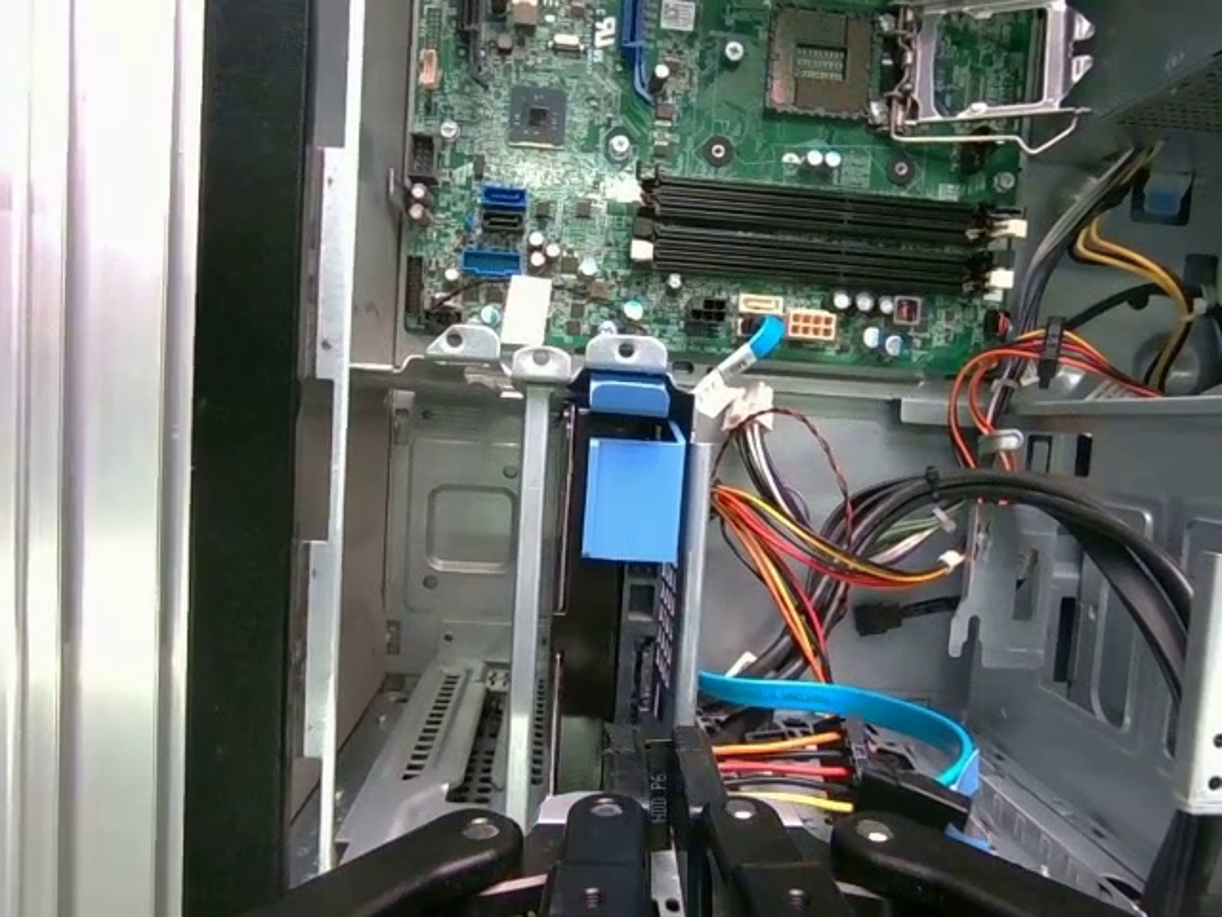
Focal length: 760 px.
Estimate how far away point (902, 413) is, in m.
0.315
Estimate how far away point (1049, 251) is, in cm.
29.9
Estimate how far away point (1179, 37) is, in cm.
24.0
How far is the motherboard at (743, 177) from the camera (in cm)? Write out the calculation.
Actual size ≈ 24.5 cm
Opposite edges: (408, 159), (1017, 193)
Size in the image = √((1017 - 408)² + (193 - 159)²) = 610 px
Distance = focal length × actual size / size in the image = 760 × 24.5 / 610 = 30.5 cm
